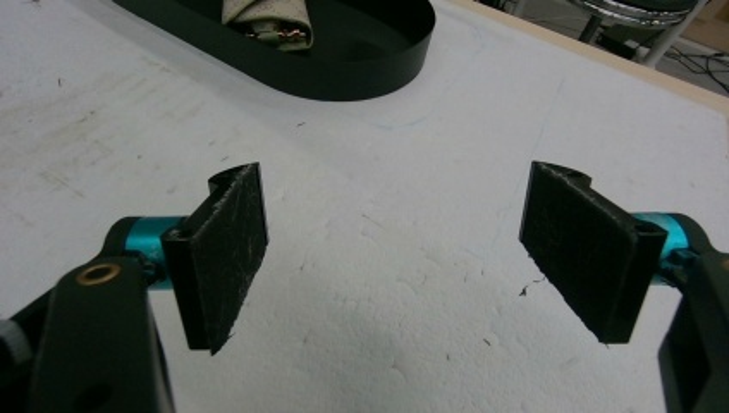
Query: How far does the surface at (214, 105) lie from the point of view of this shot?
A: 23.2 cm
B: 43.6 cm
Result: A
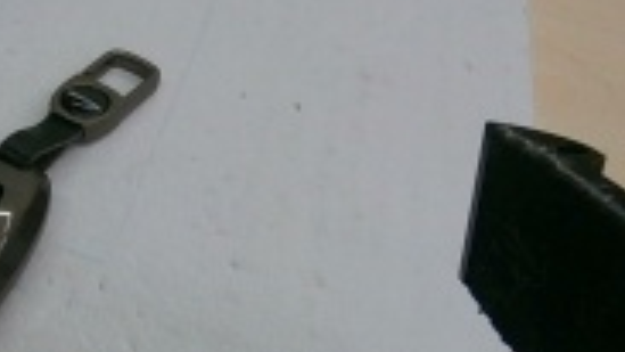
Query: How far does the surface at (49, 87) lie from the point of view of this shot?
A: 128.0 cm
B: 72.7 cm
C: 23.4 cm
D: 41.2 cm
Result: C
